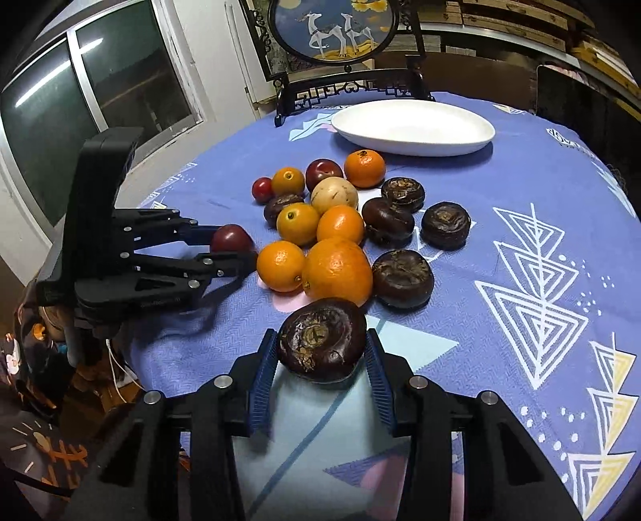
> Quick check: how far is point (150, 150) from point (167, 93) in mm? Just the number.
364
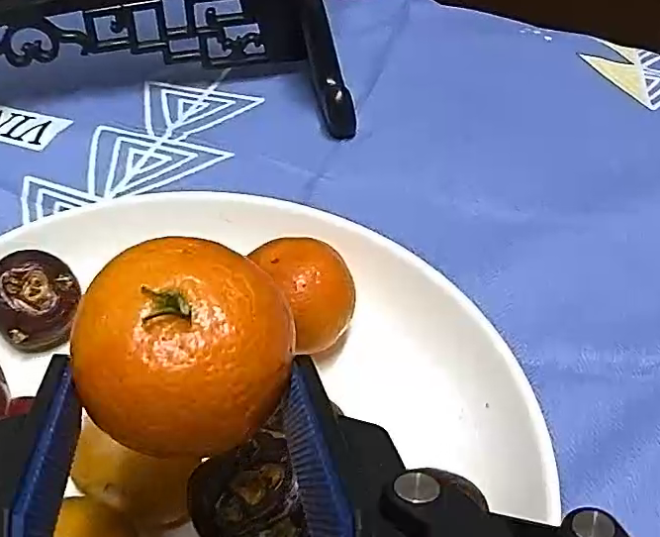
> Quick check: how far is point (399, 202) from point (72, 381) in mm? Just the number.
226
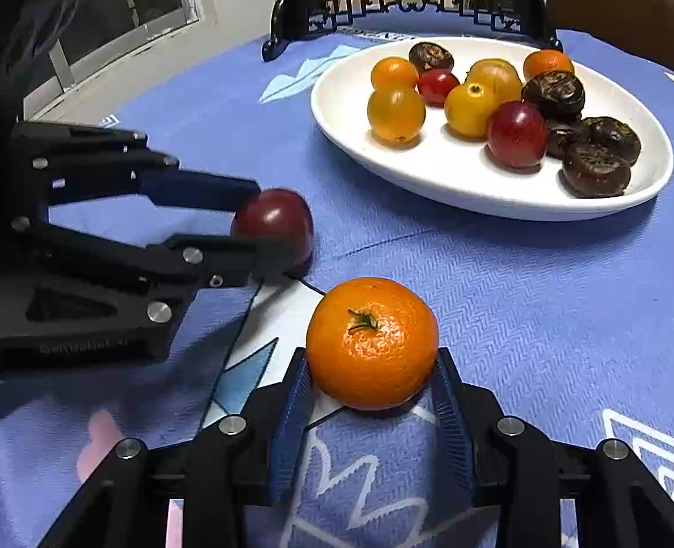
> Quick check: how far is point (583, 302) from point (256, 228) in mm? Just the number.
149
